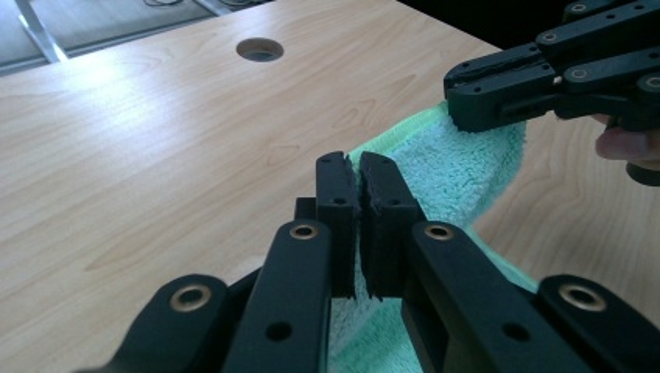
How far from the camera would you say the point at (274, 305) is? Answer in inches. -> approx. 2.2 inches
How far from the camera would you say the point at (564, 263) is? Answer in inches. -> approx. 8.9 inches
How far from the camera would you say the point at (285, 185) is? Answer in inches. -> approx. 9.4 inches
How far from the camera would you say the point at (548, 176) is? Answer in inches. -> approx. 11.0 inches
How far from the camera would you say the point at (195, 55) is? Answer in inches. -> approx. 13.1 inches
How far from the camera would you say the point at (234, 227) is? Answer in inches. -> approx. 8.4 inches
